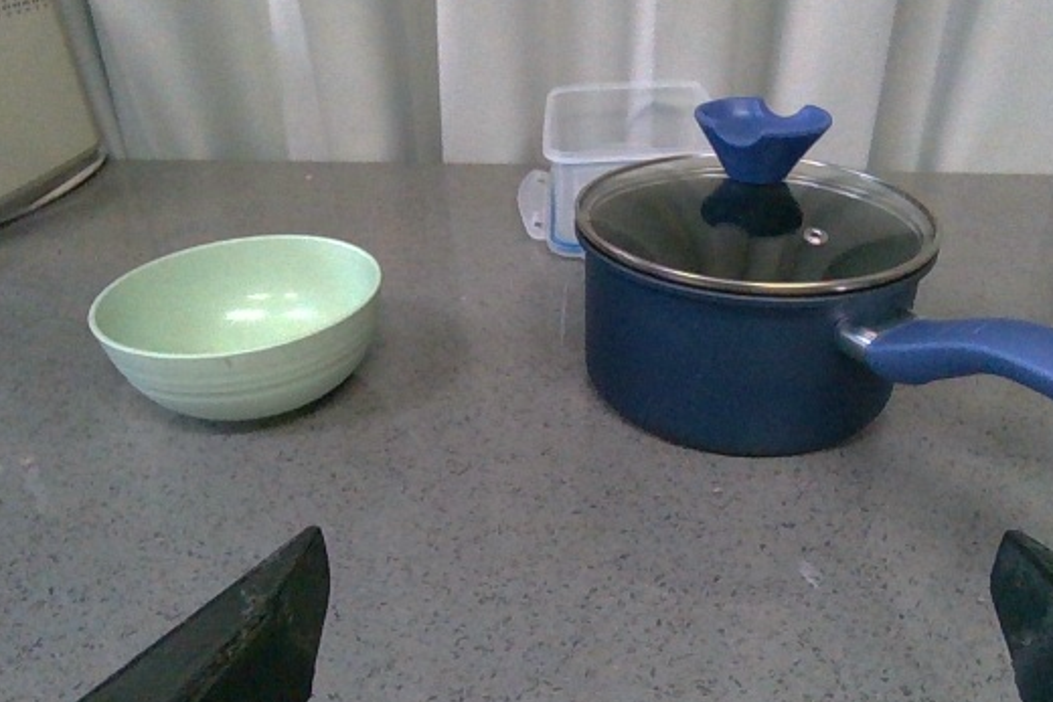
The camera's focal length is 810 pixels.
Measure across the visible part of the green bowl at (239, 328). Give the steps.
Physical size ≈ 11.5 cm
Edges: (102, 344), (375, 314)
Size in pixels = √((375 - 102)² + (344 - 314)²) = 275 px
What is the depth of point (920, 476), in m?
0.350
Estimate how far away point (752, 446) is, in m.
0.355
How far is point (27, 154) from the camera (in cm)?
63.4
